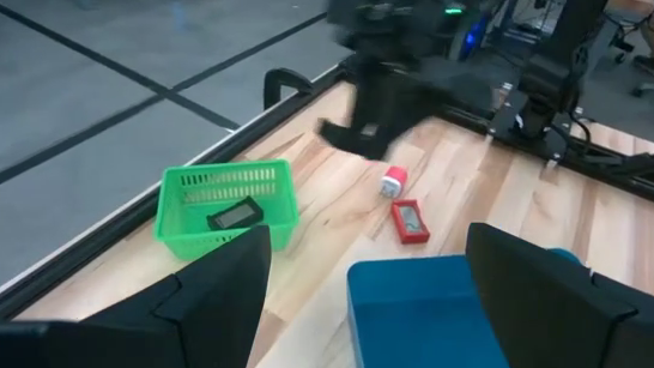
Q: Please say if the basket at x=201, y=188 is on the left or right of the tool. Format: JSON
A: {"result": "left"}
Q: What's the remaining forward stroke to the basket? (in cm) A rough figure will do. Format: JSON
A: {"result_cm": 37}
